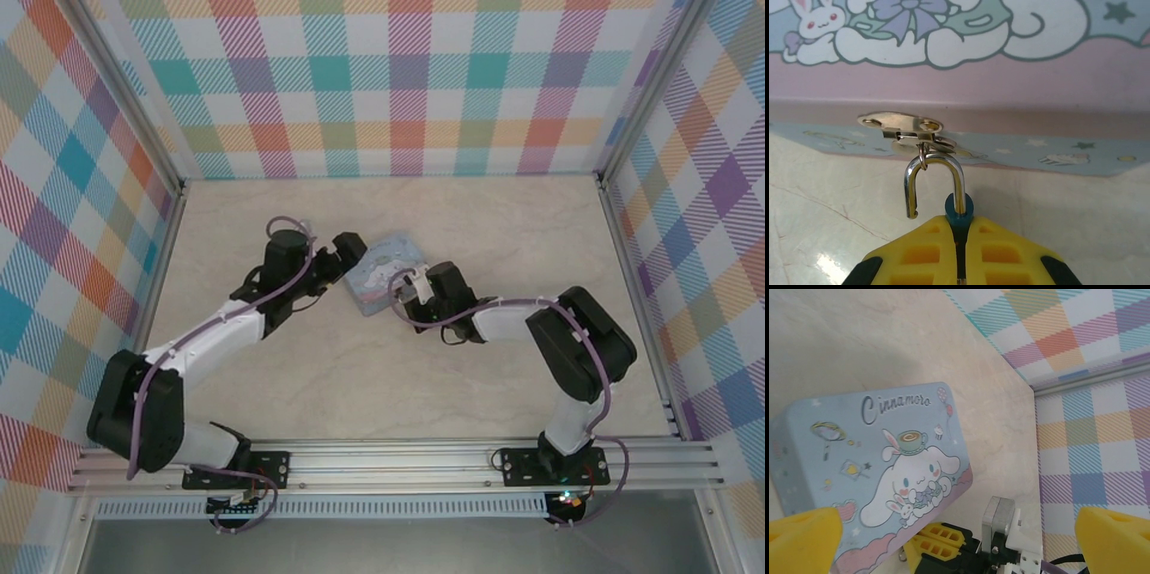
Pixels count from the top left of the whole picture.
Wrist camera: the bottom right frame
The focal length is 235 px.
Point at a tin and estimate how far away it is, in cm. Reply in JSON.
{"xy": [870, 461], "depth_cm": 17.7}
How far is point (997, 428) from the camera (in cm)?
52.6
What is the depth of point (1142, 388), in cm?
66.4
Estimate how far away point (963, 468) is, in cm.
27.3
